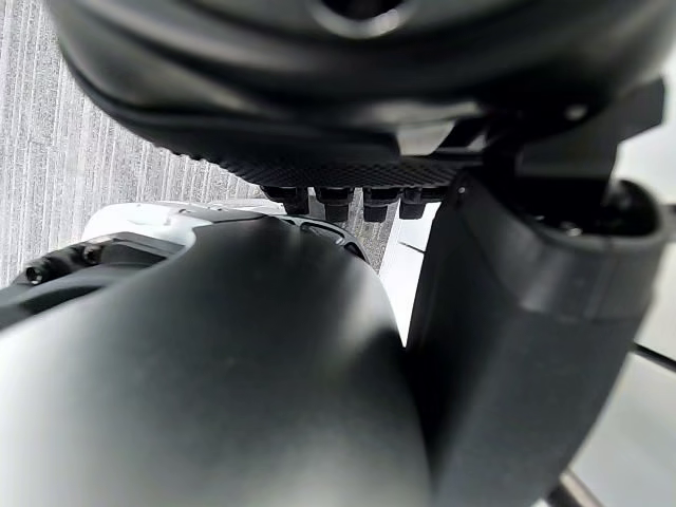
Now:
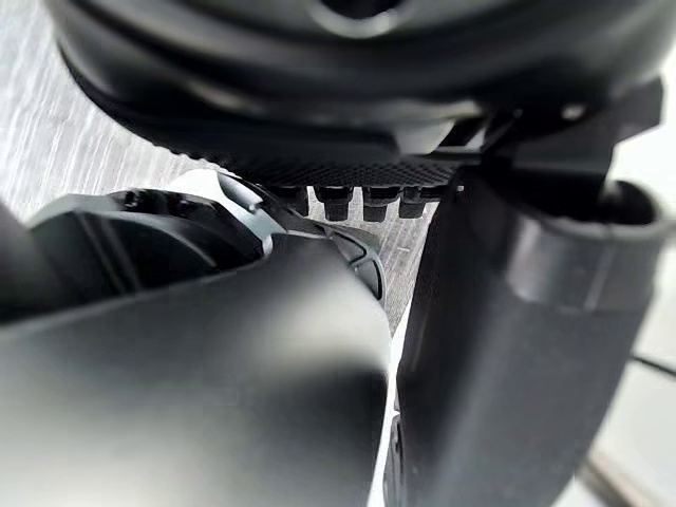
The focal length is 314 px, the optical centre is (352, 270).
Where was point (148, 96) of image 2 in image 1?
on the gripper
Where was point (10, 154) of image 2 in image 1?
out of view
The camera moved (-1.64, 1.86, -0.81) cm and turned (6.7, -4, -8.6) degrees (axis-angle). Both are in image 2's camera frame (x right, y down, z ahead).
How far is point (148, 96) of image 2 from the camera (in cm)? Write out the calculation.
Same point in image 1: it moves with the camera, so can't triangulate
Depth by eye ~ 5.2 cm
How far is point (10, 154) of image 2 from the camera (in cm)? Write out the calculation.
Same point in image 1: out of view, so can't triangulate
Depth by eye ~ 63.3 cm
